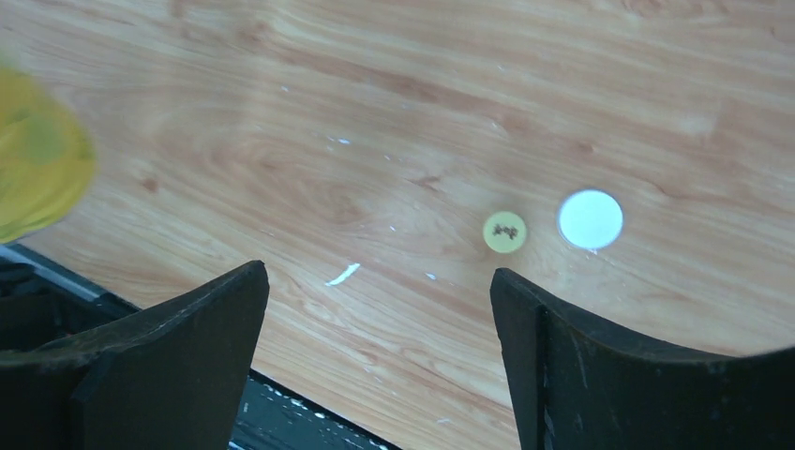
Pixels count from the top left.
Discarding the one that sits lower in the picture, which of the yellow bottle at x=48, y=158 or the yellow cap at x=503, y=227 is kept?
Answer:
The yellow bottle
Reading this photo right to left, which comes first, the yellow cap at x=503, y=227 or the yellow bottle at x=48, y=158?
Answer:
The yellow cap
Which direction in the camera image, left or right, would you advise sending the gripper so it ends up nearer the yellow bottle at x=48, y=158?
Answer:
Left
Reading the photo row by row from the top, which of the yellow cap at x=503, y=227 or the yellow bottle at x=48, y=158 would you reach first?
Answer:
The yellow bottle
